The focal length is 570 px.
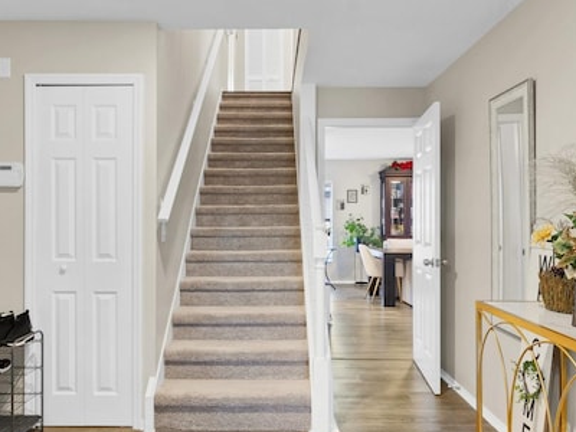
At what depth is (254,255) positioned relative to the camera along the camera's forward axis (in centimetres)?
445

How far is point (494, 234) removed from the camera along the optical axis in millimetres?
3420

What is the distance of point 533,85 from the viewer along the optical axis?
2.93 metres

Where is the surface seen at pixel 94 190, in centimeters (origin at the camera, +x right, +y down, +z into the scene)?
(-113, -15, 329)

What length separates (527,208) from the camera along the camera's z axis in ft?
9.99

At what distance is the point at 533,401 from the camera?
103 inches

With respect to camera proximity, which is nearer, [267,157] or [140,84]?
[140,84]

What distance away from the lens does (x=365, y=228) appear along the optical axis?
10530 millimetres

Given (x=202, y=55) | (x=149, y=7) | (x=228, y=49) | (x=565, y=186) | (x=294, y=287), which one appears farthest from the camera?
(x=228, y=49)

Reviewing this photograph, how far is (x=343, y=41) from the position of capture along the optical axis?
3.69 meters

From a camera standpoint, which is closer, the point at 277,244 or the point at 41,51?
the point at 41,51

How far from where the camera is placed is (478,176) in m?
3.72

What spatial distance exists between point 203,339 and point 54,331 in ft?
3.22

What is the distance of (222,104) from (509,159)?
3.98m

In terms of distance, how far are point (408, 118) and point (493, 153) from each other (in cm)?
155

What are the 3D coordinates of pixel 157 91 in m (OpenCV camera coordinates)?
(-0.77, -0.74, 3.37)

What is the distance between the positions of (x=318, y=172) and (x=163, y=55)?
1.78m

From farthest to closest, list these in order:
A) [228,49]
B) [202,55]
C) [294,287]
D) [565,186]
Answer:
[228,49], [202,55], [294,287], [565,186]

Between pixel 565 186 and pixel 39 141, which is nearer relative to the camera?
pixel 565 186

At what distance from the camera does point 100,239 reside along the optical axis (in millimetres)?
3297

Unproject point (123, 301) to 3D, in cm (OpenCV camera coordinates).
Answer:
(-96, 50, 330)

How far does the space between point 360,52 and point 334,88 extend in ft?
3.30

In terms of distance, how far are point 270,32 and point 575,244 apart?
733cm
